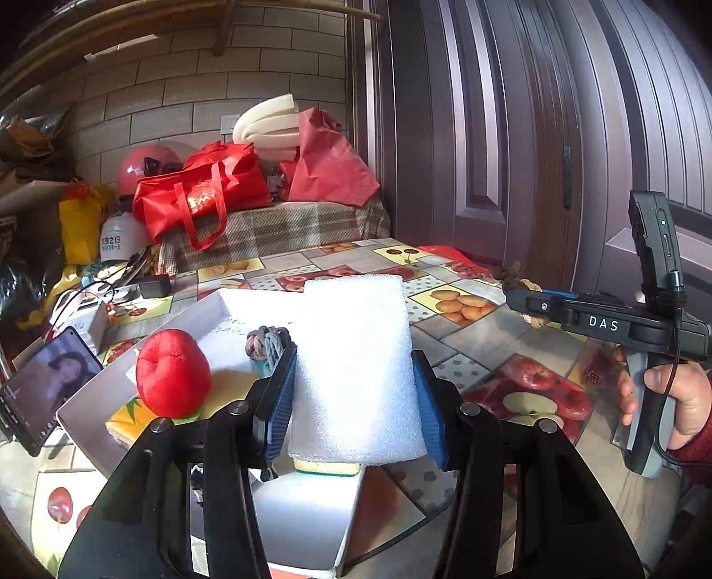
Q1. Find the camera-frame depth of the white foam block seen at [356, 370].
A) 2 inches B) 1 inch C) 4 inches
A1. C

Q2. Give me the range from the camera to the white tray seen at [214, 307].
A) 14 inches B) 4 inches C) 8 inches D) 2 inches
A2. A

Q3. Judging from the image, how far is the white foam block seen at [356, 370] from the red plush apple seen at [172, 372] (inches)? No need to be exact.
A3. 5 inches

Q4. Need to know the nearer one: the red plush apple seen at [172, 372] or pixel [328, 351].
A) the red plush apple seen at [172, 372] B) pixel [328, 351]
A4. B

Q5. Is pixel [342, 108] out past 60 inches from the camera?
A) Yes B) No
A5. B

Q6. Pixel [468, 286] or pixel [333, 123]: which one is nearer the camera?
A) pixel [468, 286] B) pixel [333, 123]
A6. A

